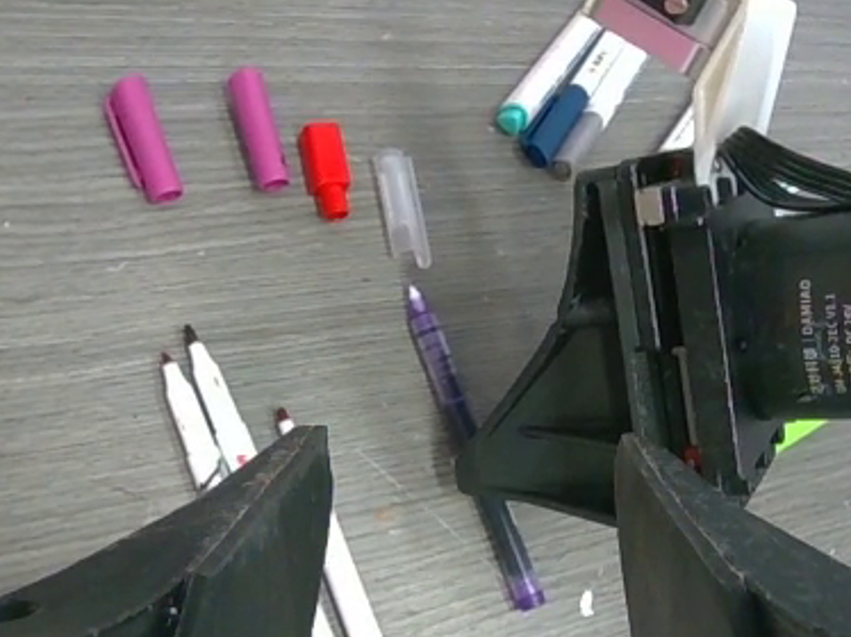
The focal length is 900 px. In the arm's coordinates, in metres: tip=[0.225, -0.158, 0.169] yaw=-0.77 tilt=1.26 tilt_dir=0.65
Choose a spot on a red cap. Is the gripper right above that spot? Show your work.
Red cap: at (324, 146)
Spot straight below the gripper: (265, 551)
Offset right in the picture: about 0.004 m
Offset up in the picture: about 0.138 m
Picture right, in the arm's axes = (cos(yaw), sin(yaw)) = (cos(-0.77), sin(-0.77)) = (0.718, -0.696)
Picture up, in the arm's axes = (-sin(yaw), cos(yaw)) = (0.696, 0.718)
Move = offset right * picture right + offset up * picture up = 0.004 * (0.718, -0.696) + 0.138 * (0.696, 0.718) = (0.099, 0.096) m
Goal = tip + move = (0.225, -0.158) + (0.099, 0.096) = (0.324, -0.062) m
Distance to move = sqrt(0.099^2 + 0.096^2) = 0.138 m
Lined up (within 0.02 m)? 0.138 >= 0.02, so no
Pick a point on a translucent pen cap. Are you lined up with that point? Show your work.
Translucent pen cap: at (394, 169)
Spot straight below the gripper: (265, 551)
Offset right in the picture: about 0.032 m
Offset up in the picture: about 0.138 m
Picture right, in the arm's axes = (cos(yaw), sin(yaw)) = (cos(-0.77), sin(-0.77)) = (0.718, -0.696)
Picture up, in the arm's axes = (-sin(yaw), cos(yaw)) = (0.696, 0.718)
Move = offset right * picture right + offset up * picture up = 0.032 * (0.718, -0.696) + 0.138 * (0.696, 0.718) = (0.119, 0.077) m
Goal = tip + move = (0.225, -0.158) + (0.119, 0.077) = (0.344, -0.081) m
Distance to move = sqrt(0.119^2 + 0.077^2) = 0.142 m
Lined up (within 0.02 m)? 0.142 >= 0.02, so no
